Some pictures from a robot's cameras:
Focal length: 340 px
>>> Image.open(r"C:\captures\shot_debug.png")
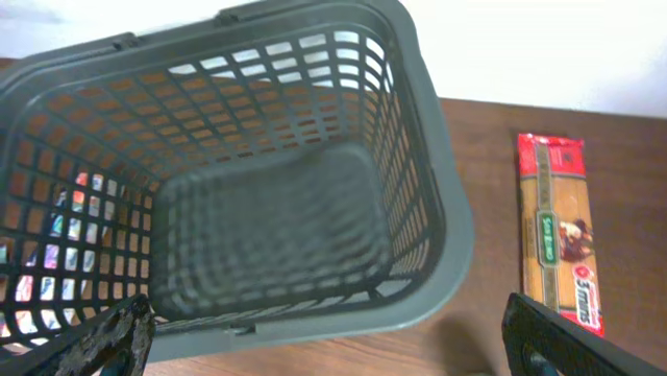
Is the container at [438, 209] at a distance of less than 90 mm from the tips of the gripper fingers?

No

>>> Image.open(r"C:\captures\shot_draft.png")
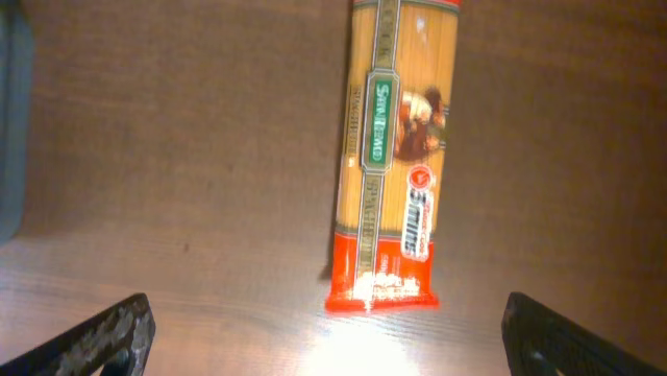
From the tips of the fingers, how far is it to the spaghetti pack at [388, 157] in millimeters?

~191 mm

